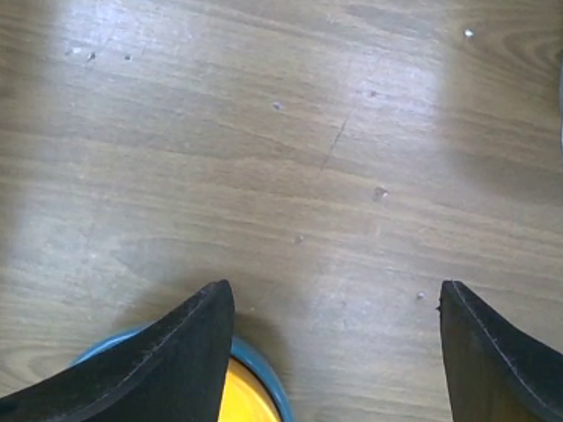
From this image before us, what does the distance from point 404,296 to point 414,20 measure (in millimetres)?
141

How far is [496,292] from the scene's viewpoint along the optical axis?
12.31 inches

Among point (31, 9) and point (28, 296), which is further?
point (28, 296)

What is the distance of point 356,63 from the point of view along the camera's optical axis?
0.294 meters

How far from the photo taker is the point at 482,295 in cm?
31.4

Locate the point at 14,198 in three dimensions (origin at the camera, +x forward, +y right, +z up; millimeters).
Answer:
(315, -130, 6)

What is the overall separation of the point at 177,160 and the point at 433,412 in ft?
0.636

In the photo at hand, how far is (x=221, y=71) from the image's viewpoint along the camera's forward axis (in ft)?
0.979

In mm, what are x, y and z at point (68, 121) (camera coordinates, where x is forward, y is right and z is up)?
(306, -102, 43)

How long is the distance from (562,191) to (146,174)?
0.214m

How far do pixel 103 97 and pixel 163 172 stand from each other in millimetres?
45

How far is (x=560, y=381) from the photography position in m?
0.080

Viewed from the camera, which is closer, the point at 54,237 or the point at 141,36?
the point at 141,36

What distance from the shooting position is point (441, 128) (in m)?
0.298

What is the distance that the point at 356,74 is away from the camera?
0.295 meters

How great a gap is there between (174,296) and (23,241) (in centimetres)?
7.9

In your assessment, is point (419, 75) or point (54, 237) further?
point (54, 237)

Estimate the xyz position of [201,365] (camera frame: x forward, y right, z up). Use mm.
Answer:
(123, -16, -31)

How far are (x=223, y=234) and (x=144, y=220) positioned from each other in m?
0.039

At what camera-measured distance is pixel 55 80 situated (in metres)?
0.303

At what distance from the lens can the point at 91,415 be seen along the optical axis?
0.249 feet
